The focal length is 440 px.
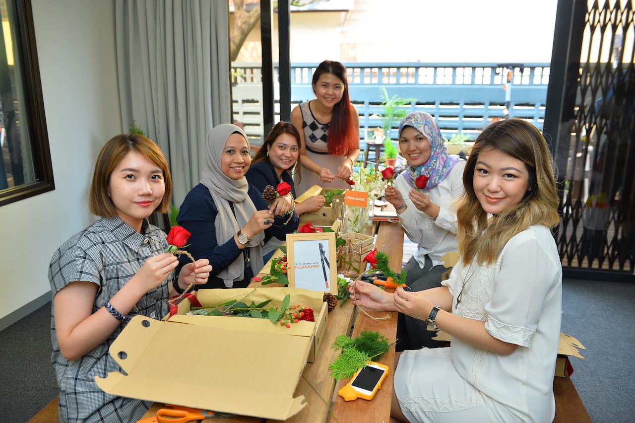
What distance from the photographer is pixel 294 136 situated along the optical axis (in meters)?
2.61

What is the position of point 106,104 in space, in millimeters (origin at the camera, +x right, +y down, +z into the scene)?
(-1882, -956, 3895)

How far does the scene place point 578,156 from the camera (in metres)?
3.57

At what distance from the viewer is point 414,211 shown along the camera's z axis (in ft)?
8.01

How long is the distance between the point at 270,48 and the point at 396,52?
521 cm

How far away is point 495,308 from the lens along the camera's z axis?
47.0 inches

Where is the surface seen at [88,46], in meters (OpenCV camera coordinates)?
(-1.89, -1.36, 3.60)

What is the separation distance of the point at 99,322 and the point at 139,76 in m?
3.34

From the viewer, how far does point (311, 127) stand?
332 cm

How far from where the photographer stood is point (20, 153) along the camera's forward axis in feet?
9.79

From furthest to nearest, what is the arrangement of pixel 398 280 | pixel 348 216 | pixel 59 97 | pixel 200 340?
pixel 59 97 > pixel 348 216 > pixel 398 280 > pixel 200 340

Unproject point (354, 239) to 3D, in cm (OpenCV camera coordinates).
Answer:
(16, 12, 191)

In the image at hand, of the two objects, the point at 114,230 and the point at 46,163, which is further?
the point at 46,163

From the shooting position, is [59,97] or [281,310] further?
[59,97]

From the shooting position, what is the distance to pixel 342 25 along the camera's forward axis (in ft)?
28.3

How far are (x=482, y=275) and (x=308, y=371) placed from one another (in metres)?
0.59

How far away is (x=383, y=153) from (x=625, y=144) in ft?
11.6

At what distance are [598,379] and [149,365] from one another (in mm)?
2493

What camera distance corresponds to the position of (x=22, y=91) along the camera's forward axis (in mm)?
2969

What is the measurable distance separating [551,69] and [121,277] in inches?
139

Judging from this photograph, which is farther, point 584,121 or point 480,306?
point 584,121

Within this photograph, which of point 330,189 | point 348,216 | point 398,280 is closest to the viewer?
point 398,280

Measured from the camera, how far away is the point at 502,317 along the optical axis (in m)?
1.17
